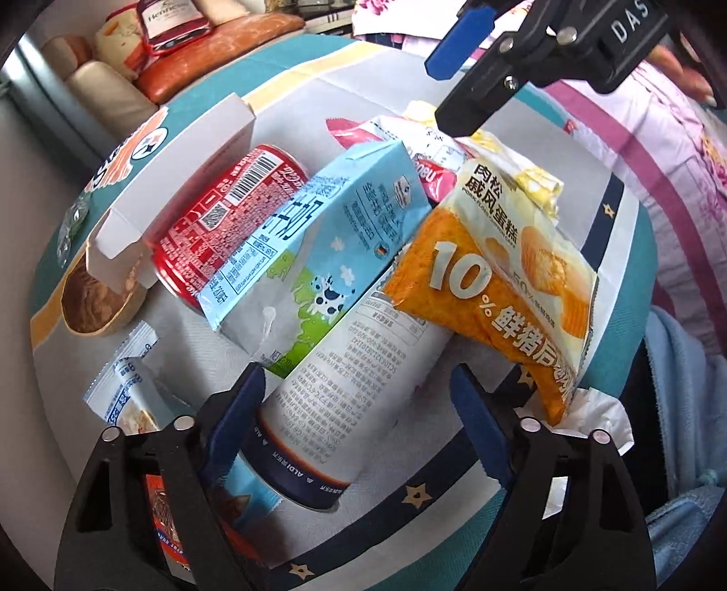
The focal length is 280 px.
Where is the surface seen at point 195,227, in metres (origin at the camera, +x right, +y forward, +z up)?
(-0.081, 0.120, 0.034)

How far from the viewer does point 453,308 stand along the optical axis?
0.10m

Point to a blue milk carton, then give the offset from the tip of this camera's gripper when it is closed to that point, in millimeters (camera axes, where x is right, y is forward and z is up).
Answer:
(317,227), offset (-14, -26, 61)

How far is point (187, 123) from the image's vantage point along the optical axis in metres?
0.24

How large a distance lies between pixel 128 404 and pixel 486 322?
0.590 ft

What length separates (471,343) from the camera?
5.58 inches

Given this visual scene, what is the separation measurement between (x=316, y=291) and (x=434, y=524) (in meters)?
0.14

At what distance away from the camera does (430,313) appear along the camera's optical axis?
0.10m

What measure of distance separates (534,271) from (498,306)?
0.03 m

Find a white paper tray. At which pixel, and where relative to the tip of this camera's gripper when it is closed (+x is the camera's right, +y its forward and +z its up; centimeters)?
(181, 181), offset (-9.1, -1.5, 9.4)

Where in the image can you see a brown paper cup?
(95, 304)

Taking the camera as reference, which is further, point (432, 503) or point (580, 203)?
point (580, 203)

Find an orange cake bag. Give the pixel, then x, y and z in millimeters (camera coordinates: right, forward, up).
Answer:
(495, 282), at (53, 97, 5)

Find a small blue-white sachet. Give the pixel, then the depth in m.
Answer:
(127, 390), 0.100 m

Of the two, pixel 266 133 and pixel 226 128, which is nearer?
pixel 226 128

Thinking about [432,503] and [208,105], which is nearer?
[432,503]

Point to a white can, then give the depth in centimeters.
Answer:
(355,390), 9.4 centimeters

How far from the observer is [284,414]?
92 mm

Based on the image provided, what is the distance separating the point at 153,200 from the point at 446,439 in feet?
0.64

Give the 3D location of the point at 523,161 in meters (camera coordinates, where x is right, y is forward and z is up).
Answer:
(0.106, 0.138, 0.085)

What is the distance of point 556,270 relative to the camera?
10.9 centimetres

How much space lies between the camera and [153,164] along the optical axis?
0.337 feet

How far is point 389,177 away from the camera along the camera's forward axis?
11.8 centimetres
